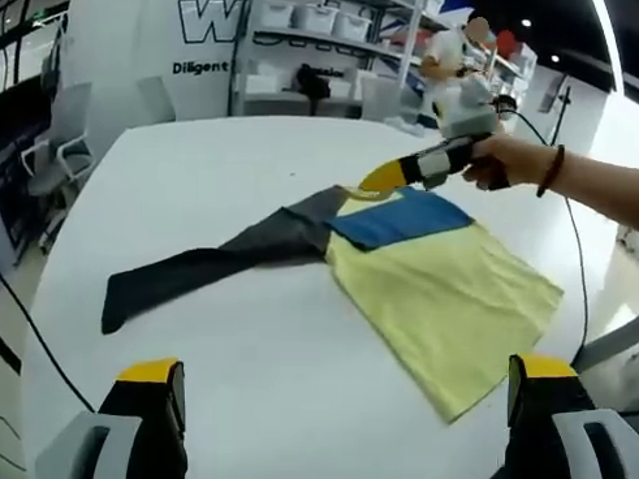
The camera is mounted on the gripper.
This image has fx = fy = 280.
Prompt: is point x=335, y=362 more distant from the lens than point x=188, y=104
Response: no

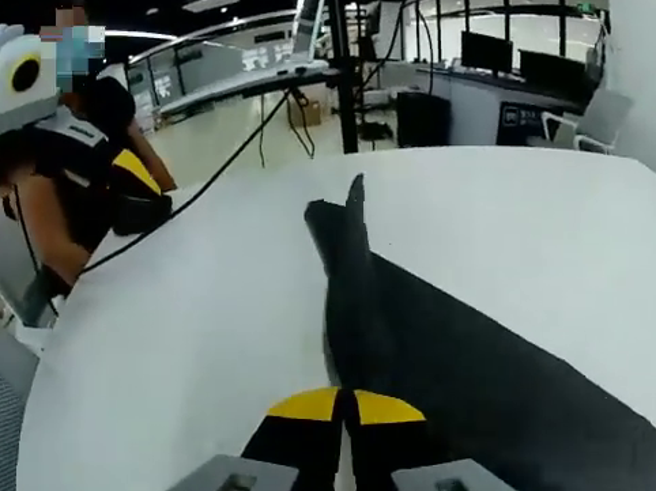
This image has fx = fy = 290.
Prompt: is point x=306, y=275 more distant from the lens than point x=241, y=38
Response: no

